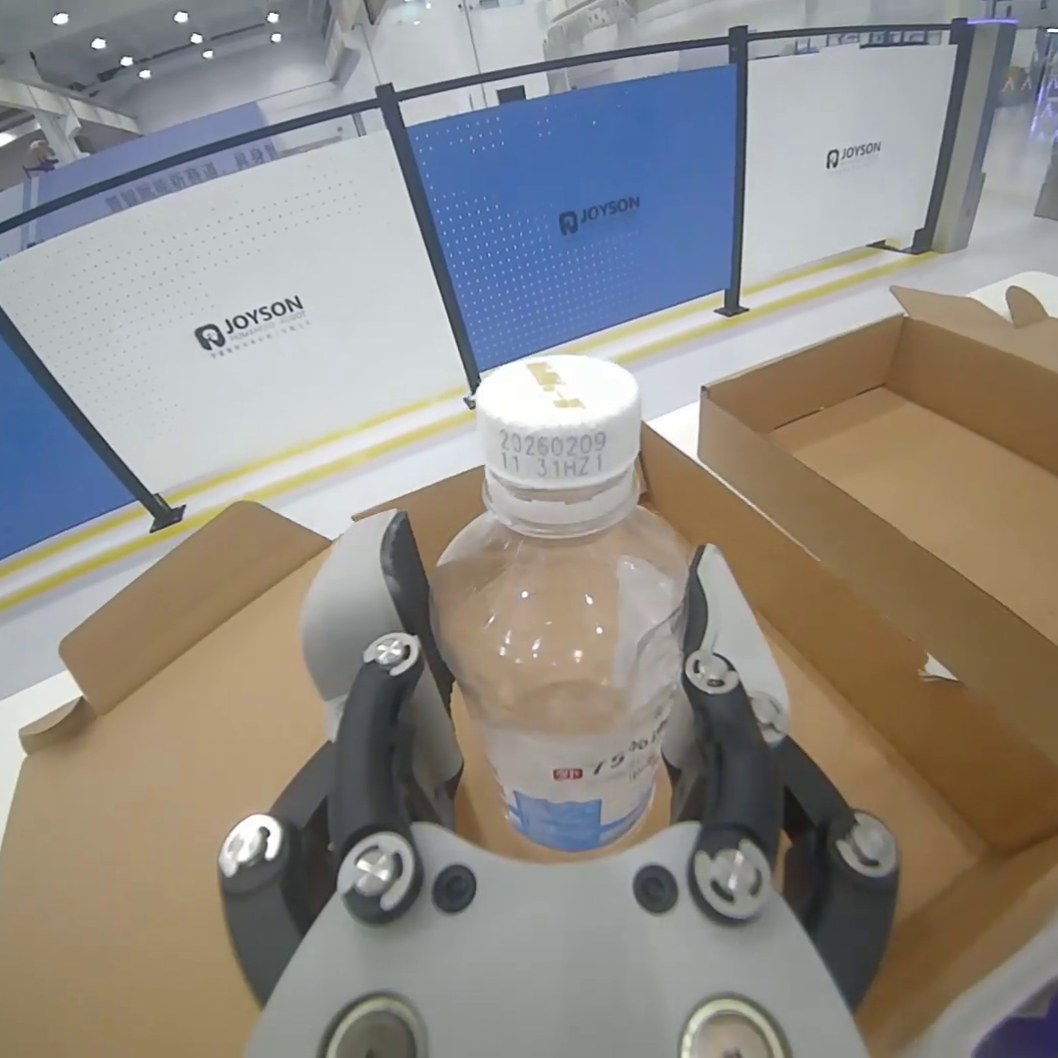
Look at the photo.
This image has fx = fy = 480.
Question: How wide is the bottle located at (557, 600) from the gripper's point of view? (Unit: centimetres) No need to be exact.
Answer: 6 cm

